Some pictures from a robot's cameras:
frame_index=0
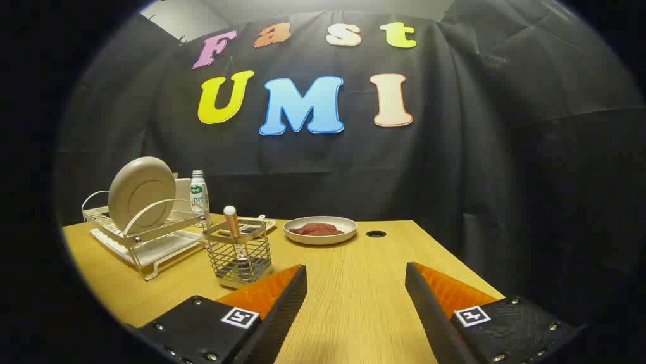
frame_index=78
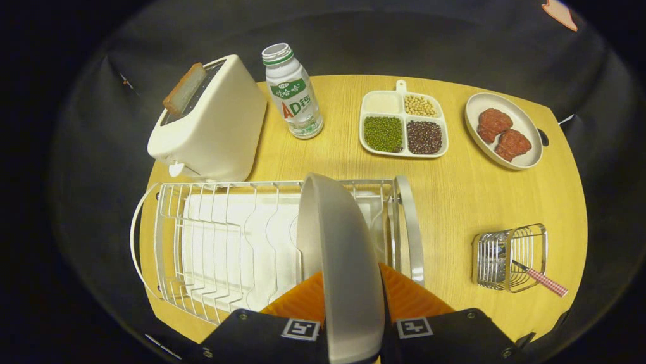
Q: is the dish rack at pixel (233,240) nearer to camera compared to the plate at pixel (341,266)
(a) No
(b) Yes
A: a
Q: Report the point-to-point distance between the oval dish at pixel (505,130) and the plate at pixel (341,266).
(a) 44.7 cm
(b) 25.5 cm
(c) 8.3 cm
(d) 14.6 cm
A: a
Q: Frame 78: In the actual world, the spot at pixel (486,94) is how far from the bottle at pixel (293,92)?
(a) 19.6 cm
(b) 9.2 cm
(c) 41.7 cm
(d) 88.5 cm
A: c
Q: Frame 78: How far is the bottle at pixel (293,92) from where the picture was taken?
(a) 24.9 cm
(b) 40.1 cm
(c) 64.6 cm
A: a
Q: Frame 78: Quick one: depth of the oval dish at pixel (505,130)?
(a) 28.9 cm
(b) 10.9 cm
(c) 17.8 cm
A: a
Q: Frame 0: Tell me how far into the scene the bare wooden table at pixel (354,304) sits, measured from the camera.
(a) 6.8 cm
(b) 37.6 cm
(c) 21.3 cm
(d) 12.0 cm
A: c
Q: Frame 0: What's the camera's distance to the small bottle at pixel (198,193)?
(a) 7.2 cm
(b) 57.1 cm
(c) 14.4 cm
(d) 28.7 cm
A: b
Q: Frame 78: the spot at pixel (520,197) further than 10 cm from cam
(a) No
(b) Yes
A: b
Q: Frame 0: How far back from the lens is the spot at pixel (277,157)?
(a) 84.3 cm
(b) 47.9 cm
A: a
